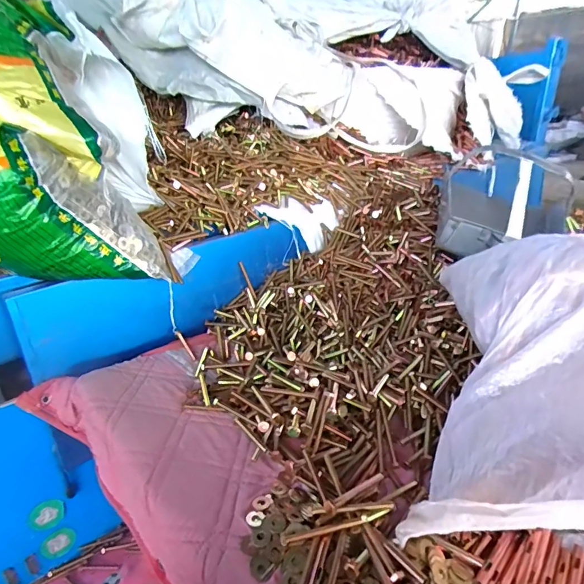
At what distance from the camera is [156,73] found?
1.400m

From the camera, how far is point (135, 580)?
3.027 ft

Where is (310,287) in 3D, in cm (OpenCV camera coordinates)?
(4.5, -1.0, 106.8)

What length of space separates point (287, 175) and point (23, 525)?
3.573ft

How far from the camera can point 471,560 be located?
19.88 inches

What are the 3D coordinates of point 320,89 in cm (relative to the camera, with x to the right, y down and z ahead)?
(8.9, -66.6, 141.0)

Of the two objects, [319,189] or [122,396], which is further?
[319,189]

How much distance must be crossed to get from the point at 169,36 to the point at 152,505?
1.341 metres

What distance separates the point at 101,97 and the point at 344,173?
72.4 centimetres

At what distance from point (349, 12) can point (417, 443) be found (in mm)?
1875

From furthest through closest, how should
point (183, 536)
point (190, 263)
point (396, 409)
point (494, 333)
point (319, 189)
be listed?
point (319, 189) > point (190, 263) > point (396, 409) > point (494, 333) > point (183, 536)

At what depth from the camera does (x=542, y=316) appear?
2.106 ft

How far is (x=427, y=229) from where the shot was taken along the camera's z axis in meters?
1.152

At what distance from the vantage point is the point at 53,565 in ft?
3.063

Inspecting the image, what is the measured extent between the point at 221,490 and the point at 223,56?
3.994 ft

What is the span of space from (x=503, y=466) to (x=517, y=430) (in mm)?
55

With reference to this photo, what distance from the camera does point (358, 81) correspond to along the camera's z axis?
4.579 feet

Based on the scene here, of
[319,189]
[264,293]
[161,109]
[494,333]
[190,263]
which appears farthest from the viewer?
[161,109]

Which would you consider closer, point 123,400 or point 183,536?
point 183,536

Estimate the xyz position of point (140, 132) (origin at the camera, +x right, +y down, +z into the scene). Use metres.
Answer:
(-0.325, -0.342, 0.886)

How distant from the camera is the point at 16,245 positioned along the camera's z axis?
2.266ft

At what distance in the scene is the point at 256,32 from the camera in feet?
4.198

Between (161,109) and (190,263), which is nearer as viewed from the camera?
(190,263)
